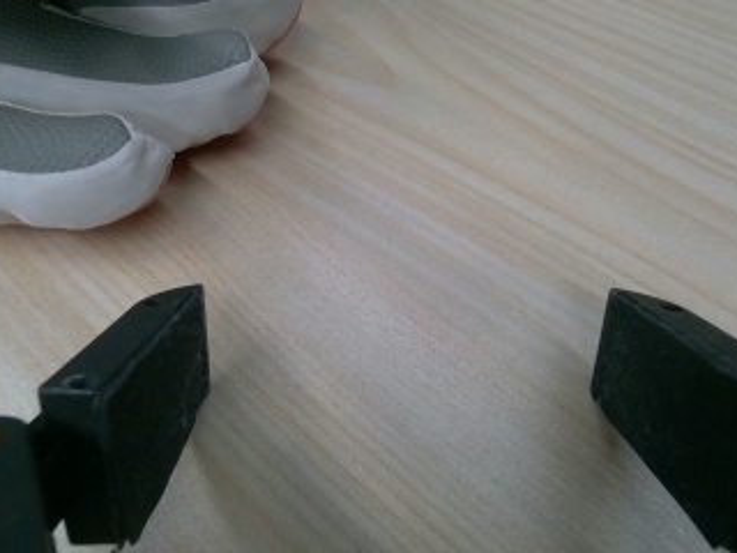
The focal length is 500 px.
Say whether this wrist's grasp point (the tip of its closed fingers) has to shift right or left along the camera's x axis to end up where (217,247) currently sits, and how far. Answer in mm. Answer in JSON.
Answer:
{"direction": "left", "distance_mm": 41}

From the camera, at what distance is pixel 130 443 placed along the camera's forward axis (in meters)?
0.061

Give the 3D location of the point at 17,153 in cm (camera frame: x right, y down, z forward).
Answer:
(-7.5, -2.6, 10.4)

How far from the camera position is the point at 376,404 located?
4.01 inches

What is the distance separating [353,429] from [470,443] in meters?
0.023

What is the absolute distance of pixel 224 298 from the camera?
112 mm

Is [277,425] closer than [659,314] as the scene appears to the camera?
No

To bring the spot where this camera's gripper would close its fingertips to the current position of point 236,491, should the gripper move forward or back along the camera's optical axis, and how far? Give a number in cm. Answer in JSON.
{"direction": "back", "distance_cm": 2.0}

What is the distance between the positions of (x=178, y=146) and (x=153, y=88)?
0.015 metres

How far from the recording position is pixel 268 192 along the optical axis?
0.127 meters

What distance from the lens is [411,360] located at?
0.107 m

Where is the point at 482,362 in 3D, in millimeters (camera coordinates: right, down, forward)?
(24, 18, 107)

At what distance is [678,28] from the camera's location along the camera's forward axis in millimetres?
162

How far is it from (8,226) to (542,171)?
0.136 meters

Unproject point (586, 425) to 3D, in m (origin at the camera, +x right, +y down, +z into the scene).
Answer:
(0.044, 0.030, 0.101)

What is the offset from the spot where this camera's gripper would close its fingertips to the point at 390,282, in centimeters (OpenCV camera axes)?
(0.0, -0.7, 0.3)

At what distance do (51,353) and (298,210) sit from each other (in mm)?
64

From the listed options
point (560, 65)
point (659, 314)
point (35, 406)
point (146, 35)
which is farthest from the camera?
point (560, 65)

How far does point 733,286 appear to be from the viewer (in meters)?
0.117

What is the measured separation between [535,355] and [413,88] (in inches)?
3.32

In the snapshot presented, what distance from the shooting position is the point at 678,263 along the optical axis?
12.0 centimetres

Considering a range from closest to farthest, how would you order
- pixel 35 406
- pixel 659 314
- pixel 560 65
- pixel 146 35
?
pixel 659 314, pixel 35 406, pixel 146 35, pixel 560 65

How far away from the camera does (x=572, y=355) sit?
108mm

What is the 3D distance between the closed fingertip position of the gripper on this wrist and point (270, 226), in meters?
0.037

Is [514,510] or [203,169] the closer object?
[514,510]

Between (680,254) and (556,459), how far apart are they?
60 millimetres

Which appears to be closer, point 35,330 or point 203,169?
point 35,330
